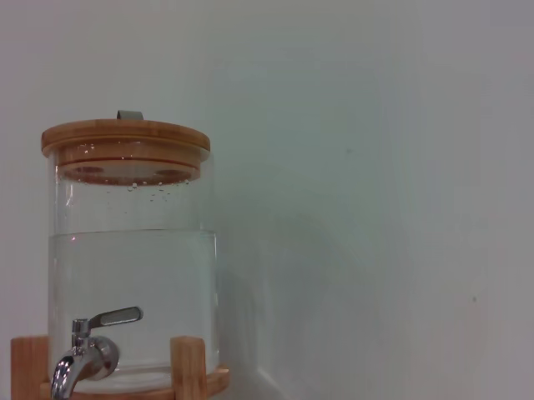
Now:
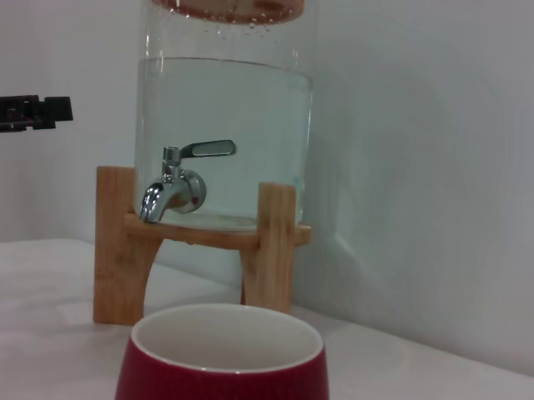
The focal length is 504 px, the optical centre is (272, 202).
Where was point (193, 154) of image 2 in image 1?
[101, 324]
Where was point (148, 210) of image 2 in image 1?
[58, 385]
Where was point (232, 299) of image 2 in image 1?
out of view
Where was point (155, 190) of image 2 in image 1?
[66, 364]
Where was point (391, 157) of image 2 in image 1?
[297, 289]
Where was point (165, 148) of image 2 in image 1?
[74, 321]
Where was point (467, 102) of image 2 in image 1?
[352, 237]
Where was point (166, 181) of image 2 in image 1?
[76, 353]
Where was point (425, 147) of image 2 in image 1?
[324, 278]
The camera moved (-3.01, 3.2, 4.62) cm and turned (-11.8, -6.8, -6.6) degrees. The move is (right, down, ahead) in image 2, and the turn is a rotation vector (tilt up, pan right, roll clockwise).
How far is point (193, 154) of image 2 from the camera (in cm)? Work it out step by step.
Match in image 1: (101, 324)
Lens distortion: small
Corrected for the turn = (101, 324) rotated by (11.8, 6.8, 6.6) degrees = (162, 200)
Parallax in y = 200 - 154 = 46 px
Pixels from centre = 200 - 202 = -2 px
Depth = (focal length * move down - pixels from centre * move ahead) / parallax = (504 * 3.2 - (-2) * 4.62) / 46 = (1612.8 - (-9.24)) / 46 = 1622.04 / 46 = 35.3 cm
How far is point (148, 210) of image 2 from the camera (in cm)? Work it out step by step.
Match in image 1: (58, 385)
Lens distortion: small
Corrected for the turn = (58, 385) rotated by (11.8, 6.8, 6.6) degrees = (121, 249)
Parallax in y = 249 - 210 = 39 px
Pixels from centre = 249 - 202 = 47 px
Depth = (focal length * move down - pixels from centre * move ahead) / parallax = (504 * 3.2 - 47 * 4.62) / 39 = (1612.8 - 217.14) / 39 = 1395.66 / 39 = 35.8 cm
